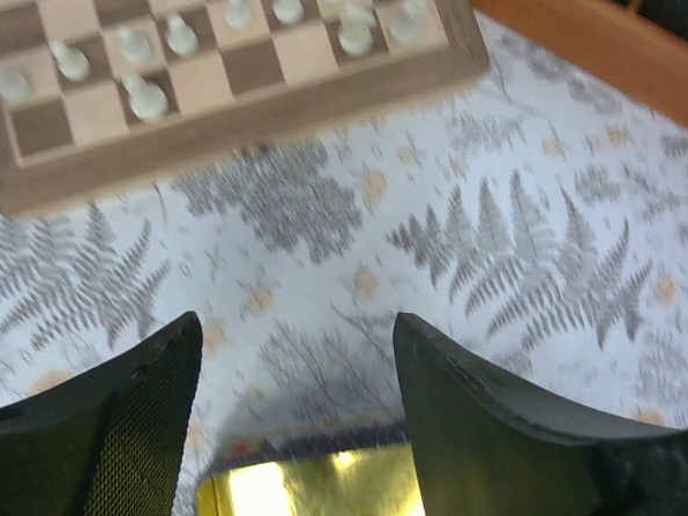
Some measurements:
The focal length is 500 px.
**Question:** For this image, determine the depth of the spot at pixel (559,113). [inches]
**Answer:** It's about 12.5 in away.

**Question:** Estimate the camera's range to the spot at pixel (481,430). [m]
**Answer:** I'd estimate 0.081 m.

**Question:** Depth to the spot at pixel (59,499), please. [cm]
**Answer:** The spot at pixel (59,499) sits about 6.0 cm away.

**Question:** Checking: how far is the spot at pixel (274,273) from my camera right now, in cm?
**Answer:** Depth: 29.2 cm.

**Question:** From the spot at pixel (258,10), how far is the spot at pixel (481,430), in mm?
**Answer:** ~271 mm

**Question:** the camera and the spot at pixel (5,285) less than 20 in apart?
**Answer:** Yes.

